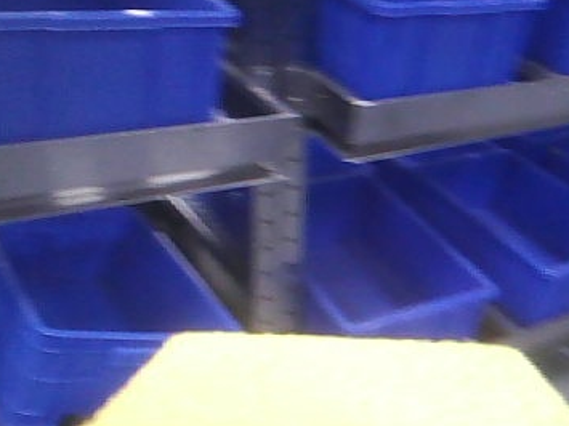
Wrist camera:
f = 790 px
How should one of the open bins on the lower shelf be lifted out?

Grip it firmly by its rim and keep it level as you slide it clear of the shelf.

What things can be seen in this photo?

Blue plastic bins on grey metal shelving, with a pale yellow object in the foreground.

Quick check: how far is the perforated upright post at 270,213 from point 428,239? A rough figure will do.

62 cm

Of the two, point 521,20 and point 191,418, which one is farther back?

point 521,20

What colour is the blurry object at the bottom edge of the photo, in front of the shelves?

Pale yellow

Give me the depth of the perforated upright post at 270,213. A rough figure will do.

121 cm

